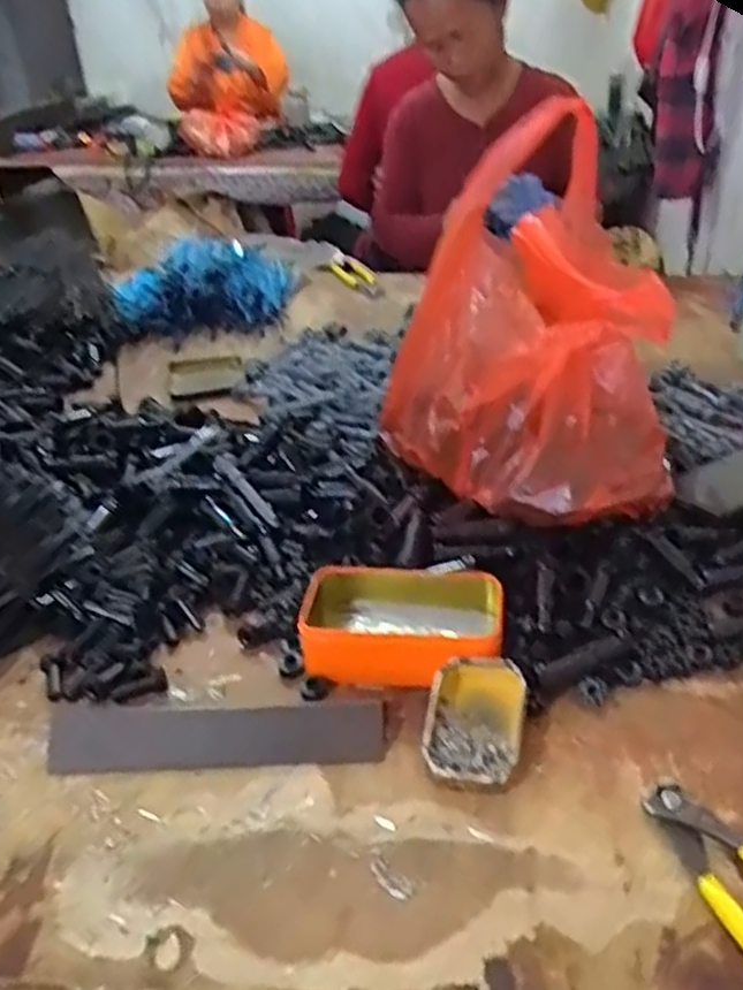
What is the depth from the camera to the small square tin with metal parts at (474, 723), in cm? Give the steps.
Opposite edges: (473, 659), (474, 786)
Actual size across the view ≈ 8.4 cm
Size in pixels = sqrt((474 - 473)^2 + (786 - 659)^2) = 127 px
Focal length ≈ 790 px
Distance = focal length * actual size / size in pixels = 790 * 8.4 / 127 = 52.3 cm
